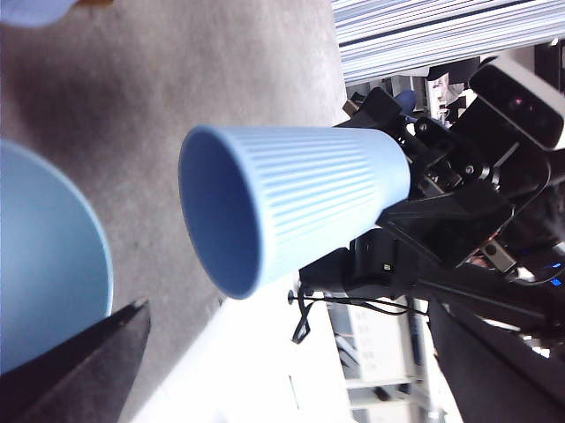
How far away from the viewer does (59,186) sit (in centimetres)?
17.5

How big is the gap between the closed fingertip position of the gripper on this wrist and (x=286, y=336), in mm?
401

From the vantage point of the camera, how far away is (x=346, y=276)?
20.22 inches

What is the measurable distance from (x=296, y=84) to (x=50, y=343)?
497mm

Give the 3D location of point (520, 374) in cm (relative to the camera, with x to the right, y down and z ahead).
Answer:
(4.5, 3.2, 7.8)

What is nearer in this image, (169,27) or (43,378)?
(43,378)

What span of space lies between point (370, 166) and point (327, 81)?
0.60 m

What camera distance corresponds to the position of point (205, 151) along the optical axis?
0.15 meters

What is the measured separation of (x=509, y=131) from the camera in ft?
0.79

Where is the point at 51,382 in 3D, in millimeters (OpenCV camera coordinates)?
(-47, 34, 80)

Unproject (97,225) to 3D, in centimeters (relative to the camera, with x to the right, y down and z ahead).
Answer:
(-8.9, 0.6, 18.8)

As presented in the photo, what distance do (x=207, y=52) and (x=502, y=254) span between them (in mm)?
309

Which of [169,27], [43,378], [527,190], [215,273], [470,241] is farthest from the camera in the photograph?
[169,27]

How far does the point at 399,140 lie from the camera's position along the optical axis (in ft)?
0.85

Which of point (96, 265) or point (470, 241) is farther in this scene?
point (470, 241)

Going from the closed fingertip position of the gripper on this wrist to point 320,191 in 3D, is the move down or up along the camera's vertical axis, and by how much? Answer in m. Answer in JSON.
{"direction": "up", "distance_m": 0.038}

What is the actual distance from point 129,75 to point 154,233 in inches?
4.60

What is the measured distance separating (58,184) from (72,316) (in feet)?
0.20

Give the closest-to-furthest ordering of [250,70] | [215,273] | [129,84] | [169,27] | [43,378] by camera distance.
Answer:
[43,378] < [215,273] < [129,84] < [169,27] < [250,70]

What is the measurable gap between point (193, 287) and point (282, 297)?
0.590 ft

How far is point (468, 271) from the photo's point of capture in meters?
0.50

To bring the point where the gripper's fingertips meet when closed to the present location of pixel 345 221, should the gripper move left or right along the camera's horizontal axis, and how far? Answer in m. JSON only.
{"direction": "right", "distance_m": 0.023}

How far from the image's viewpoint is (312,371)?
57.7cm

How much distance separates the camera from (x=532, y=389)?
0.245ft

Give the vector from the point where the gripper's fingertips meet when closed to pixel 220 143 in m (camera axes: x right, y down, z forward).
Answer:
(-0.026, -0.055, 0.023)

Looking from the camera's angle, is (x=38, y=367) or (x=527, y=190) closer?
(x=38, y=367)

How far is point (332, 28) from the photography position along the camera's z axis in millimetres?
794
